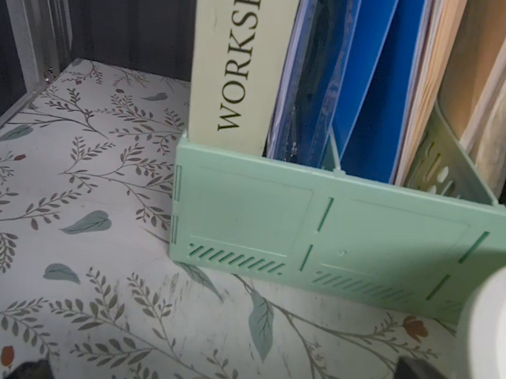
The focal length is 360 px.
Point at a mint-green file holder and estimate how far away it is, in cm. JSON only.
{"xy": [388, 246], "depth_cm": 20.0}
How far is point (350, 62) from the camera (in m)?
0.175
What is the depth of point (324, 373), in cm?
19.9
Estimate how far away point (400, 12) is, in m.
0.165
